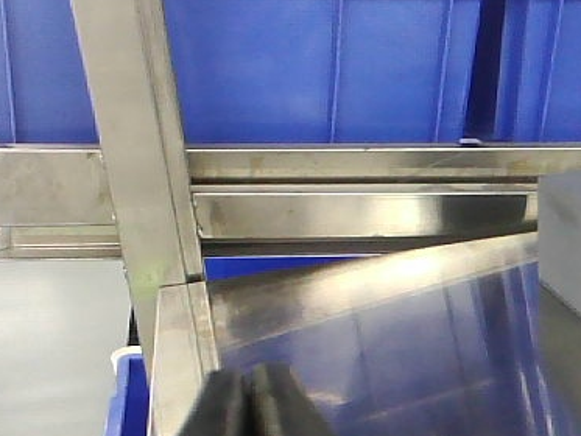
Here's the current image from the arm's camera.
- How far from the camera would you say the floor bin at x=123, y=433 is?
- 36.9 inches.
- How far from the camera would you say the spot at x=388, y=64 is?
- 27.9 inches.
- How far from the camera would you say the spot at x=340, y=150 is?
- 26.5 inches.
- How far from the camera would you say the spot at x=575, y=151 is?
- 27.5 inches.
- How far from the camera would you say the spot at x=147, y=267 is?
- 24.6 inches.
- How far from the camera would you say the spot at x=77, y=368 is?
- 82.4 inches.
